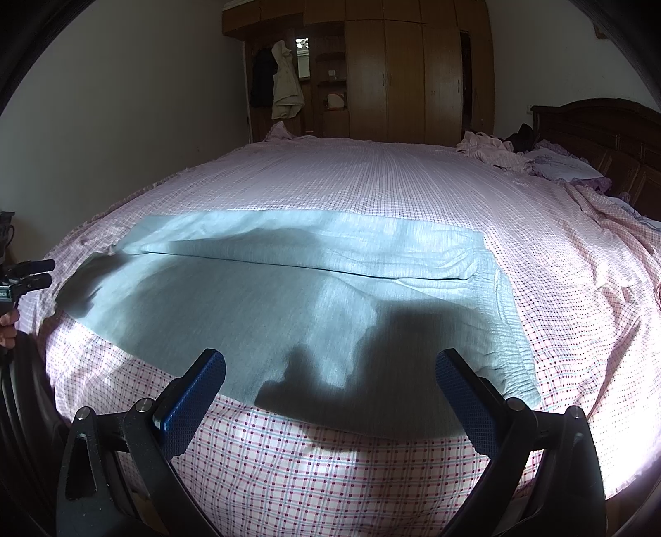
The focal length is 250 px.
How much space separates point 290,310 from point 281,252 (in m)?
0.104

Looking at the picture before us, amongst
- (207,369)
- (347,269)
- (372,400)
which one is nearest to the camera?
(207,369)

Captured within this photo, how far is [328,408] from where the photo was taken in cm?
15.8

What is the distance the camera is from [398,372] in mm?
178

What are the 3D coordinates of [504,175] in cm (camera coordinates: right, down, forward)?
(65.8, -39.4, 74.0)

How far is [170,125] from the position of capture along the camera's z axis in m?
1.809

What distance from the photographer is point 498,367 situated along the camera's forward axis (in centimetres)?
16.8

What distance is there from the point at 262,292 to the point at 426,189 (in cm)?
45.7

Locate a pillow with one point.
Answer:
(562, 165)

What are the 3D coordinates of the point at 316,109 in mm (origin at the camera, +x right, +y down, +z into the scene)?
(-165, -2175, 2725)

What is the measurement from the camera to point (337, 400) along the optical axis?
0.536ft

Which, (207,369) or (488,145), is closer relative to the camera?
(207,369)

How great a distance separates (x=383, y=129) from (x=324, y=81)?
108.0 cm

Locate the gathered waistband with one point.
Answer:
(508, 322)

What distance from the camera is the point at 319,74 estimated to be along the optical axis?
2.614 m

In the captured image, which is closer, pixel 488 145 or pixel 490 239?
pixel 490 239

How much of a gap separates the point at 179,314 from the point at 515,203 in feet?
2.288

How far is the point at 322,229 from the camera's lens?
14.49 inches

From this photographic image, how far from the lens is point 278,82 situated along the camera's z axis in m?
2.376
